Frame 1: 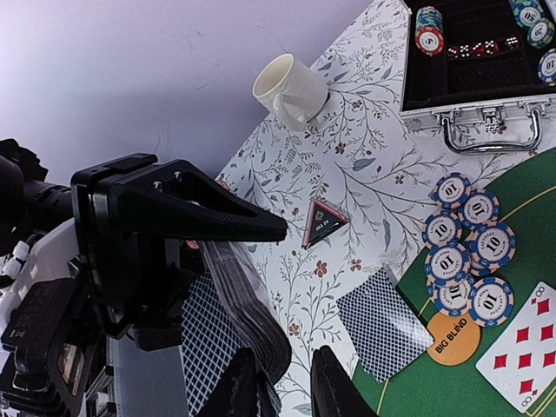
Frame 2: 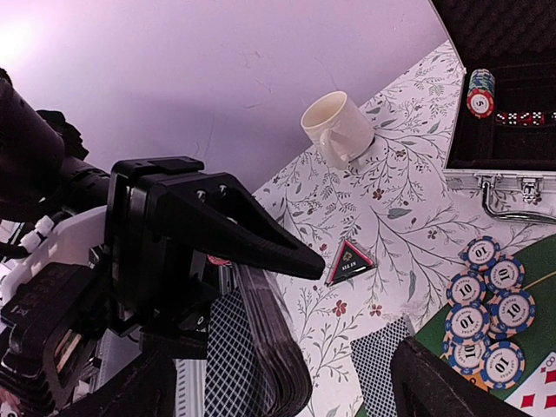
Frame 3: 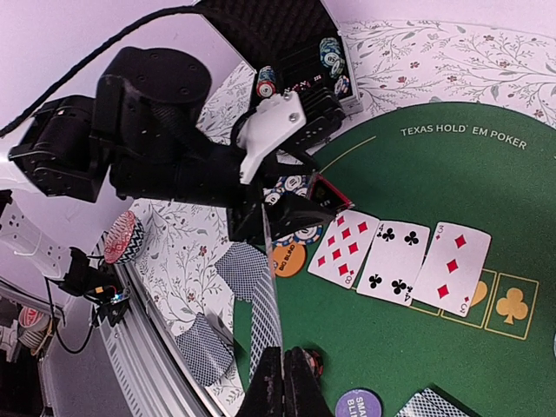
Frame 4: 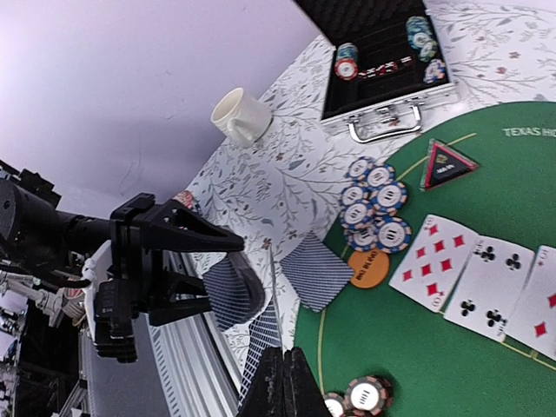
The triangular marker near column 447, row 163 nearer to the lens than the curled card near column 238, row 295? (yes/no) no
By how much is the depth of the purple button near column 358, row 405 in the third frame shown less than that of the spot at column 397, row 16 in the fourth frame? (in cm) 18.4 centimetres
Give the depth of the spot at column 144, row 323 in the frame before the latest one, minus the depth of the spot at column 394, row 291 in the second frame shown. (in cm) 17.0 centimetres
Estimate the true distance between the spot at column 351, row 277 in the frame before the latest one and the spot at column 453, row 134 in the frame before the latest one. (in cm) around 21.3 centimetres
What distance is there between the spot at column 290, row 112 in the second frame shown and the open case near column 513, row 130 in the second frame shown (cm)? around 43.7 centimetres
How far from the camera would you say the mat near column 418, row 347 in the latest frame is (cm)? around 22.6 centimetres
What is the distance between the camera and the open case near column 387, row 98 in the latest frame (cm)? around 35.5 centimetres
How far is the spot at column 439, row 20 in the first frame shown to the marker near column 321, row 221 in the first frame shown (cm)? around 31.3 centimetres
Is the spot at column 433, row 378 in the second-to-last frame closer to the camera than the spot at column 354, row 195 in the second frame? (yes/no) yes
